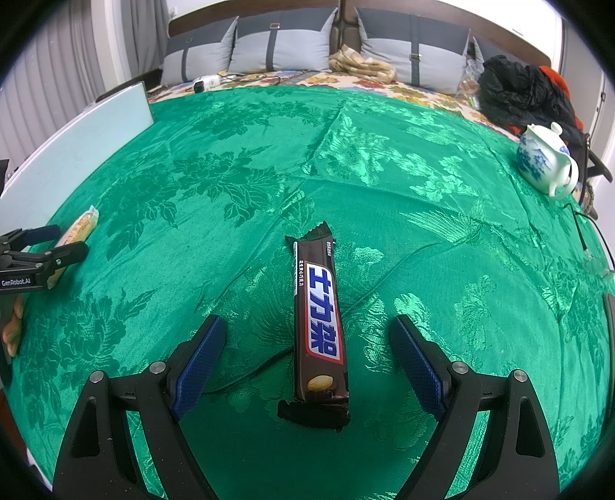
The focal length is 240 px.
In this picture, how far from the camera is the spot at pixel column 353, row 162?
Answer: 21.1cm.
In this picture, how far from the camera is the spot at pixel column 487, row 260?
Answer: 13.7cm.
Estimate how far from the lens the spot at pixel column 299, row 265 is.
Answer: 11.9cm.
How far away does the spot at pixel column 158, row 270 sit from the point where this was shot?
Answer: 14.1cm.
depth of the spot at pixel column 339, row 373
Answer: 8.6cm.
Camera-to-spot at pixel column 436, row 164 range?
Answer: 21.5cm.
